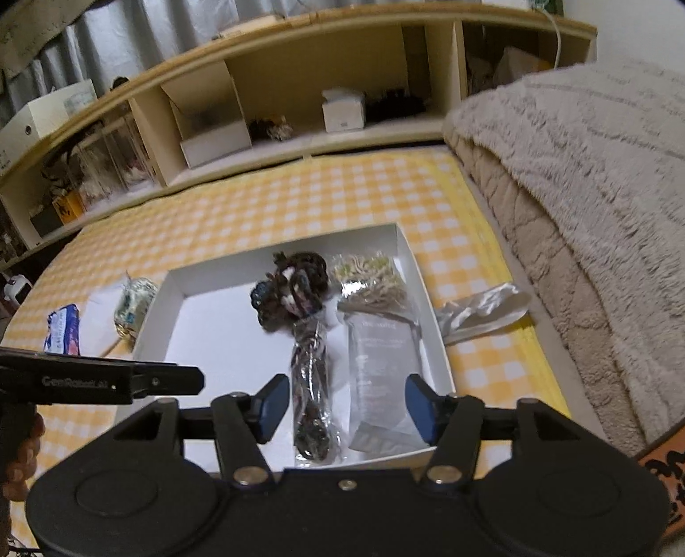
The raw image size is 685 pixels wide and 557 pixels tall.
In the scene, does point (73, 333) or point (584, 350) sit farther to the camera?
point (73, 333)

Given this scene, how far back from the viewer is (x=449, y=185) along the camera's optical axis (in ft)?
1.68

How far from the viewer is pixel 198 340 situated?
1.220ft

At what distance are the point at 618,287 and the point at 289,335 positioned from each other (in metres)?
0.33

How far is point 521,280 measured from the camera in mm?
361

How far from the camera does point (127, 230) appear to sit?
62.7cm

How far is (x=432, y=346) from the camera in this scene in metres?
0.27

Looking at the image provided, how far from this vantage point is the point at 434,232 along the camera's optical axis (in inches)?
17.18

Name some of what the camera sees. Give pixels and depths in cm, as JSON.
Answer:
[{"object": "yellow checked bed cover", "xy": [299, 199], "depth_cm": 55.3}]

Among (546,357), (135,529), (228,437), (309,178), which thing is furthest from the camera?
(309,178)

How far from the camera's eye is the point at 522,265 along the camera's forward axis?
37.8cm

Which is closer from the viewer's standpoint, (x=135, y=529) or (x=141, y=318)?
(x=135, y=529)

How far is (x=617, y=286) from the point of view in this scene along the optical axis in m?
0.21

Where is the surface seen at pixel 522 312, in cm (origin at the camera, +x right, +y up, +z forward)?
(18.5, -3.3, 30.3)

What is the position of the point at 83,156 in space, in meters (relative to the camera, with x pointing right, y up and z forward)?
(-0.738, 0.361, 0.677)

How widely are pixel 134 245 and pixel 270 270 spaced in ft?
1.21

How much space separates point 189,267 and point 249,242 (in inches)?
4.30

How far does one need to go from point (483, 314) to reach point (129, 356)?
45.2cm
